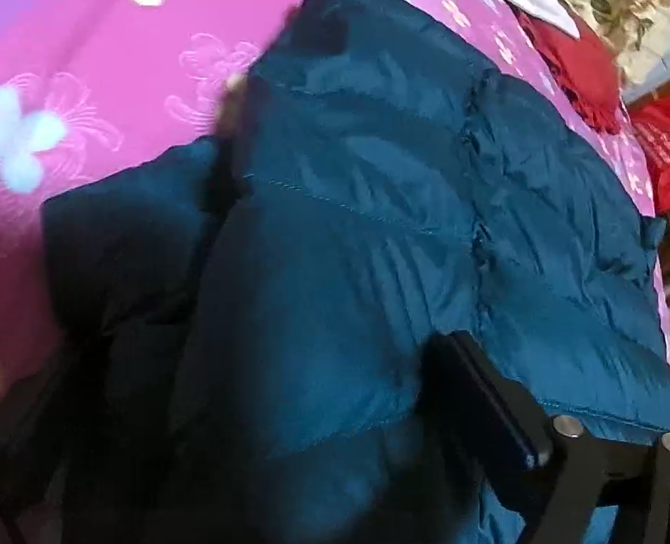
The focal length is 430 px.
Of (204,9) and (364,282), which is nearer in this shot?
(364,282)

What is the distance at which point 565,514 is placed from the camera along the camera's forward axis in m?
0.053

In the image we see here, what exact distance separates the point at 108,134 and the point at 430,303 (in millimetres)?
116

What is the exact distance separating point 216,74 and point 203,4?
0.145 feet

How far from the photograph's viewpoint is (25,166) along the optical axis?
0.341ft

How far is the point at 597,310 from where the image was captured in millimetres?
179

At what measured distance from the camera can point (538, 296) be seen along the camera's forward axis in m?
0.152

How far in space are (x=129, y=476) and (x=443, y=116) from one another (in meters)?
0.169

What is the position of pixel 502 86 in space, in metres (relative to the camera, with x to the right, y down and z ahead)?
(0.088, -0.090, 0.193)

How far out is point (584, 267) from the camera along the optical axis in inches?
7.16

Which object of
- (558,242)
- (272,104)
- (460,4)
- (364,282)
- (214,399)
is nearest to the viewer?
(214,399)

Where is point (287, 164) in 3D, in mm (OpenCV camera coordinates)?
(-12, -28, 110)

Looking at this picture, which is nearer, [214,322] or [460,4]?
[214,322]

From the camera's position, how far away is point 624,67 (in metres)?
0.738

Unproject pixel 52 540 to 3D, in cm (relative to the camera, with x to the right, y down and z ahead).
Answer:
(-7.0, 7.6, 8.1)

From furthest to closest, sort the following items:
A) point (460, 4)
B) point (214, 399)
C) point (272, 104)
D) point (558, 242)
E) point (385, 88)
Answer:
point (460, 4), point (558, 242), point (385, 88), point (272, 104), point (214, 399)

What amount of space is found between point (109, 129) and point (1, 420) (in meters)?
0.104

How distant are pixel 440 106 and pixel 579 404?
13.8 cm

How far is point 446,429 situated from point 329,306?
0.149 feet

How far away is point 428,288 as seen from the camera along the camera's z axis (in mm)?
119

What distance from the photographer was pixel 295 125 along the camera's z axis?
12.1 cm

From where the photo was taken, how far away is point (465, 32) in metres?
0.359
